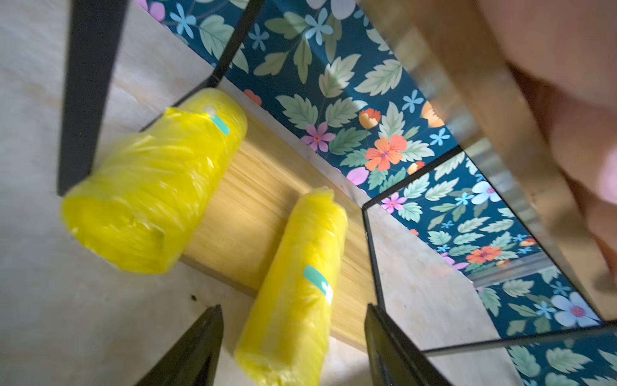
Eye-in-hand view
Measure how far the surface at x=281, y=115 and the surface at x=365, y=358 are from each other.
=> 13.6 in
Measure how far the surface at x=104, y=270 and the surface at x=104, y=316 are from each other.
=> 0.9 in
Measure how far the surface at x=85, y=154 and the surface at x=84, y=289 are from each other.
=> 2.7 in
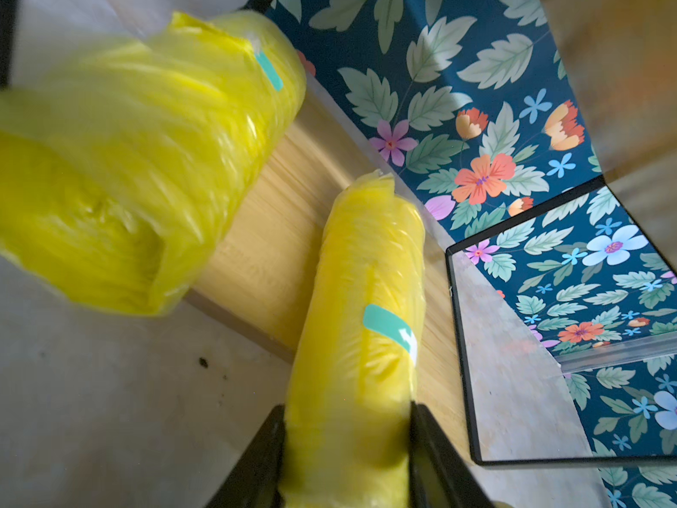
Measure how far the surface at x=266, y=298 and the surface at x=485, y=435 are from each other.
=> 10.0 in
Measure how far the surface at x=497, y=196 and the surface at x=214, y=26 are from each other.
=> 16.2 in
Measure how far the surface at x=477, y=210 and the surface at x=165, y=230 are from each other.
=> 17.5 in
